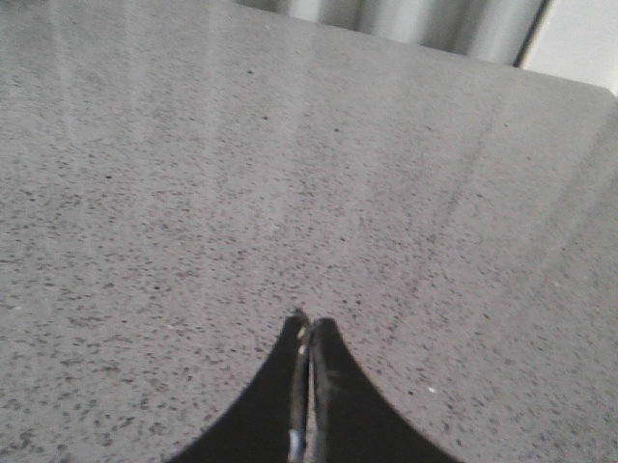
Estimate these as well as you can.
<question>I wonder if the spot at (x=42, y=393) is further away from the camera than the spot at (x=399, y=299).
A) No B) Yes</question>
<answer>A</answer>
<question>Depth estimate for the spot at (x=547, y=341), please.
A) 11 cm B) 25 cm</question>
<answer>B</answer>
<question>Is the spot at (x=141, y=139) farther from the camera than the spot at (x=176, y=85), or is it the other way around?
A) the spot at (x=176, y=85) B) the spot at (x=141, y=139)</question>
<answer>A</answer>
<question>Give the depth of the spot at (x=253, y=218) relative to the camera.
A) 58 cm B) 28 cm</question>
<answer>B</answer>
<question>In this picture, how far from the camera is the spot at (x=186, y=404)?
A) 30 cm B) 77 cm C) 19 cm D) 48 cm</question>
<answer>C</answer>
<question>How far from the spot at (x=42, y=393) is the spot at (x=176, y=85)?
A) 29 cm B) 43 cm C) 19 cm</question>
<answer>A</answer>
